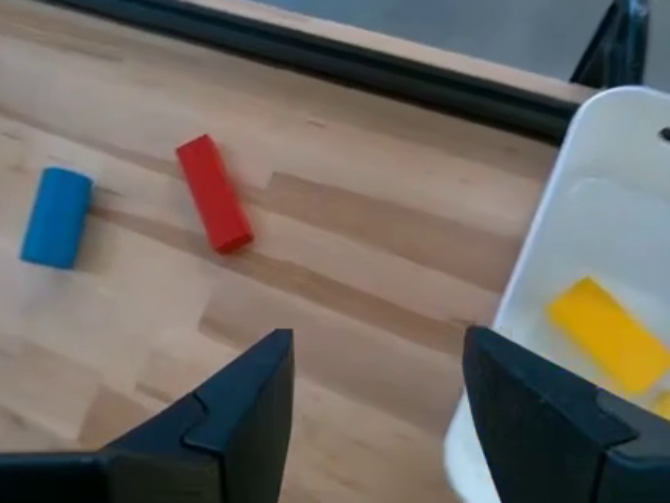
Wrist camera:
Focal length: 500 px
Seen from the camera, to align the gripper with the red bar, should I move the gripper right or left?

left

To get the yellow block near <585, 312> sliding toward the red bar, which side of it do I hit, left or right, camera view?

right

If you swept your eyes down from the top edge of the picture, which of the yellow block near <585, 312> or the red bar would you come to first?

the red bar

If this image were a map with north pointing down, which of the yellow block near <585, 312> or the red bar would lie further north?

the yellow block

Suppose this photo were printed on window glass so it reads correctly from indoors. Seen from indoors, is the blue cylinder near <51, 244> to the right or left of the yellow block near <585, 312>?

left

